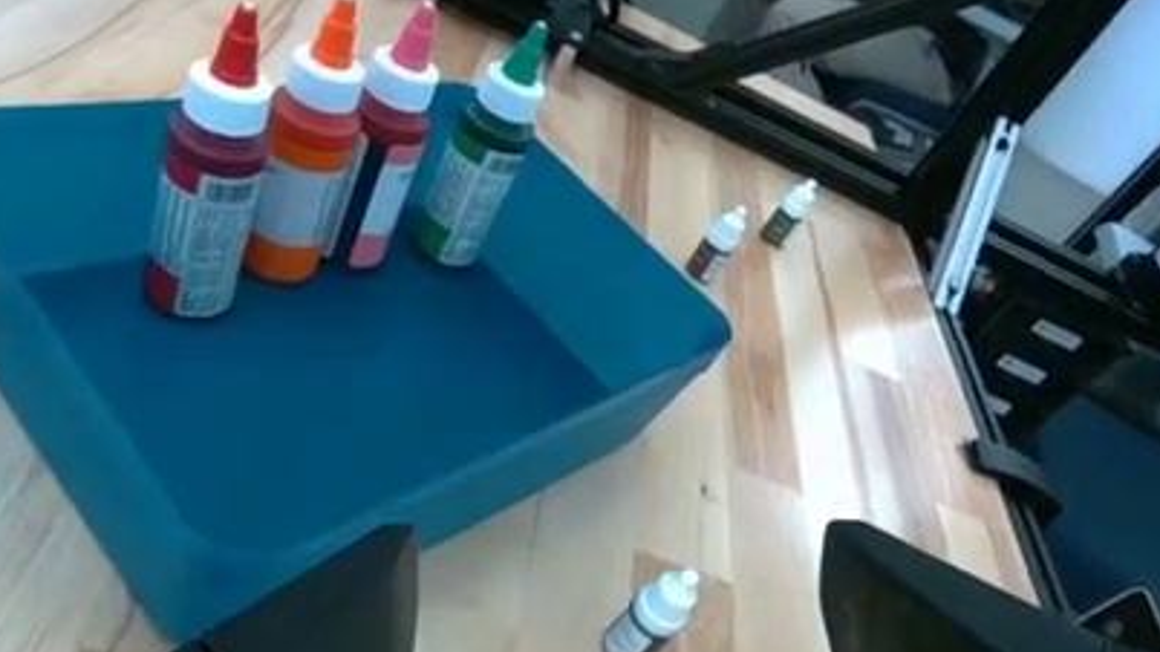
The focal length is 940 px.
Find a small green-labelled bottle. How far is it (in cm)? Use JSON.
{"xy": [494, 134], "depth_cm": 41.0}
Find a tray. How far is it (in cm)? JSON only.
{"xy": [393, 396], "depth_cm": 38.7}
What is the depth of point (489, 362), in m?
0.43
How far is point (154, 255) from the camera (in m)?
0.34
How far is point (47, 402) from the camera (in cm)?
27.1
